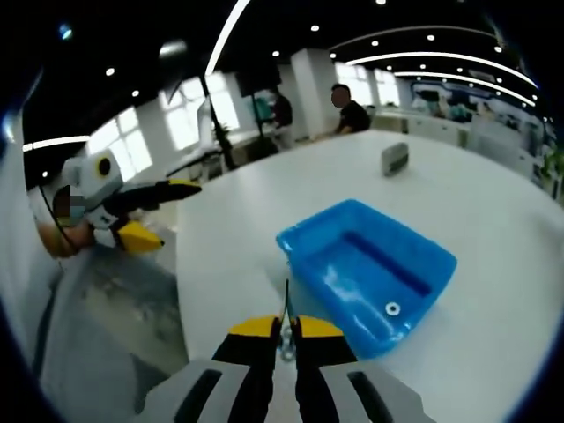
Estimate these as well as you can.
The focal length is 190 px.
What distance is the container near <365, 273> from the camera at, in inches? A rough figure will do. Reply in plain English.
The container near <365, 273> lies at roughly 8 inches from the camera.
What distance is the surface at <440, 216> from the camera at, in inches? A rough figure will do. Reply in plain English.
The surface at <440, 216> lies at roughly 10 inches from the camera.
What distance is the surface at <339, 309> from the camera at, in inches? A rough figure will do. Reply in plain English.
The surface at <339, 309> lies at roughly 5 inches from the camera.
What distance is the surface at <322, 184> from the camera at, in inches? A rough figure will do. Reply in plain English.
The surface at <322, 184> lies at roughly 17 inches from the camera.
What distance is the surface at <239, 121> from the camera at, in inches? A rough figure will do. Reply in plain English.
The surface at <239, 121> lies at roughly 148 inches from the camera.
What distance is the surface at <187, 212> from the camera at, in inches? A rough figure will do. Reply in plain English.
The surface at <187, 212> lies at roughly 20 inches from the camera.
